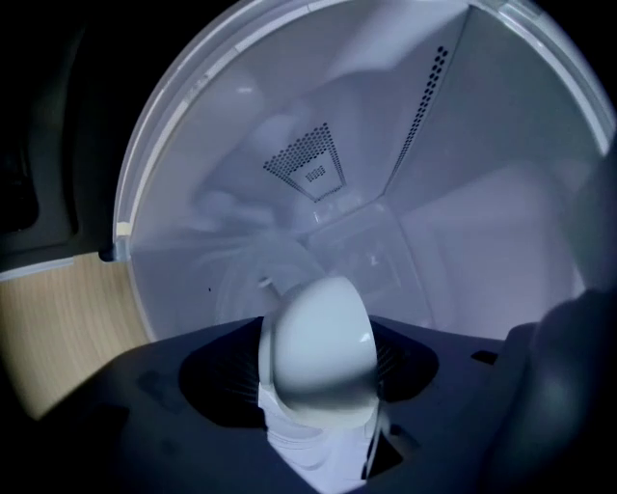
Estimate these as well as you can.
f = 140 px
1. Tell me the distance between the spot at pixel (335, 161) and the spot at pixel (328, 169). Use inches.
0.5 inches
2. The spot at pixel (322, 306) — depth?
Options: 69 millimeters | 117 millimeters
69 millimeters
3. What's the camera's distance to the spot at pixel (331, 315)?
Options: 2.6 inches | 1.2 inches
2.6 inches
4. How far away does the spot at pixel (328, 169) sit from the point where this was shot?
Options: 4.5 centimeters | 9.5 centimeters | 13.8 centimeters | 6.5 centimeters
13.8 centimeters
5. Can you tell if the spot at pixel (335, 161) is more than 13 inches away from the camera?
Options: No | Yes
No
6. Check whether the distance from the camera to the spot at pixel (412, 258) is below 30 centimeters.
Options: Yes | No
Yes
